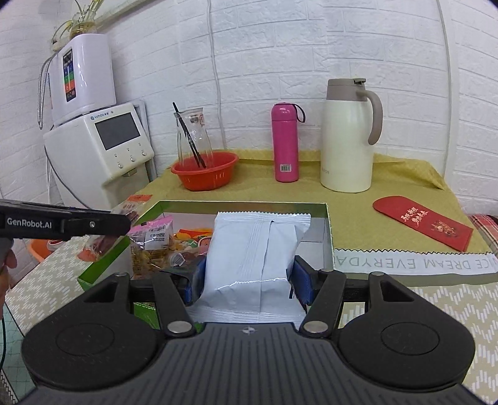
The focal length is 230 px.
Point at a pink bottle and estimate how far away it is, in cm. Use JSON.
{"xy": [284, 113], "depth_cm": 52.6}
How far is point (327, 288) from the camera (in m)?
0.078
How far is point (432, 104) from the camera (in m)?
0.431
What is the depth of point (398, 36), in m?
0.385
